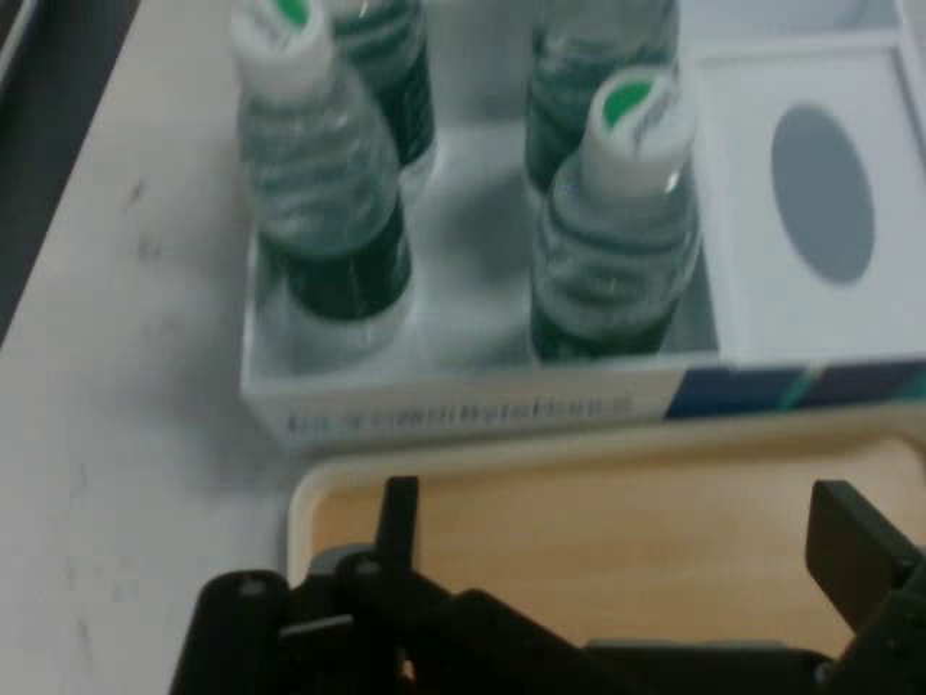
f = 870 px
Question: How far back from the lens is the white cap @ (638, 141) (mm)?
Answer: The white cap @ (638, 141) is at a depth of 252 mm.

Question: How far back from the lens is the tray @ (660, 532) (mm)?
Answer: The tray @ (660, 532) is at a depth of 393 mm.

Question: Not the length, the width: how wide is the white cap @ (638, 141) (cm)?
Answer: The span of the white cap @ (638, 141) from edge to edge is 3.1 cm.

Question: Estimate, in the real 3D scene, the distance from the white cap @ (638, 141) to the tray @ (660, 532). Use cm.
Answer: The direct distance between the white cap @ (638, 141) and the tray @ (660, 532) works out to 20.4 cm.

